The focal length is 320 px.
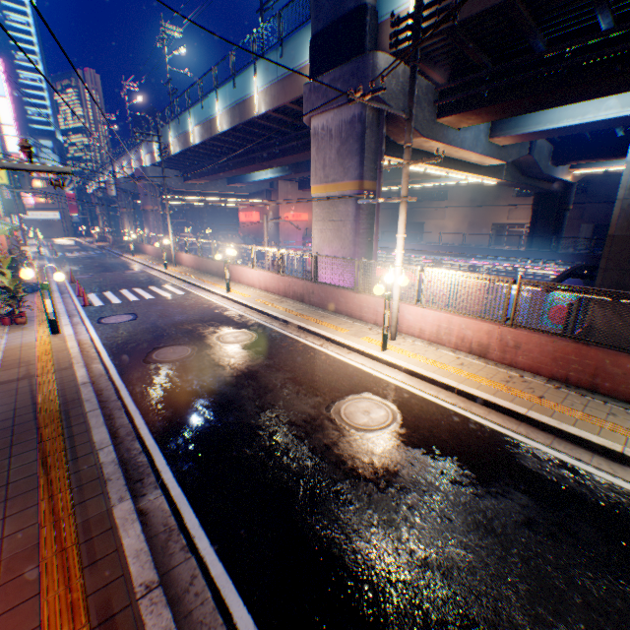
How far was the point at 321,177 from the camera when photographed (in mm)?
14055

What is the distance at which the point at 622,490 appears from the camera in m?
4.62

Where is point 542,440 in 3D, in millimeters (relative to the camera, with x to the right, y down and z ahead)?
(4092, 2254, 5656)

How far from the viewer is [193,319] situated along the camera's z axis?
1256cm

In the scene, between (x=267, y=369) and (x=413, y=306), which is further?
(x=413, y=306)

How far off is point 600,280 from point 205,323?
1791 centimetres

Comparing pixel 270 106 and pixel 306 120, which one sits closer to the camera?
pixel 306 120

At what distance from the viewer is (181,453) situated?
17.5 feet

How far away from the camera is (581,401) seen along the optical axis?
257 inches

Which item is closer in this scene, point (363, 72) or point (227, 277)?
point (363, 72)

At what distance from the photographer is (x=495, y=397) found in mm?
6672

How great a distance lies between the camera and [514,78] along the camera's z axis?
11219 millimetres

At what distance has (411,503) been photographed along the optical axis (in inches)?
173

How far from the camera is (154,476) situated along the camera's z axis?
4.83 metres

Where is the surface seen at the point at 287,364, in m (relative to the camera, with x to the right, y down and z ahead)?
(-0.74, 1.36, 8.63)

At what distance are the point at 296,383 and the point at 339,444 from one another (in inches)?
92.1

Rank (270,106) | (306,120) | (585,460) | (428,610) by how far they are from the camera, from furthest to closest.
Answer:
(270,106) → (306,120) → (585,460) → (428,610)

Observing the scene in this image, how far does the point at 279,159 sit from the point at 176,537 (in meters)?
23.8

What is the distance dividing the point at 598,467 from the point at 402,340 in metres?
5.40

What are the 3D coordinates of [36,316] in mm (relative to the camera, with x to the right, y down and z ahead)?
(-10725, 57, 12148)

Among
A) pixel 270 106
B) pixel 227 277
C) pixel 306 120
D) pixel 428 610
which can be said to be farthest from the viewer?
pixel 270 106

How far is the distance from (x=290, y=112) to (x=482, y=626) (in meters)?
21.4

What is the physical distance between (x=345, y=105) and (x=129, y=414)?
12.8 m
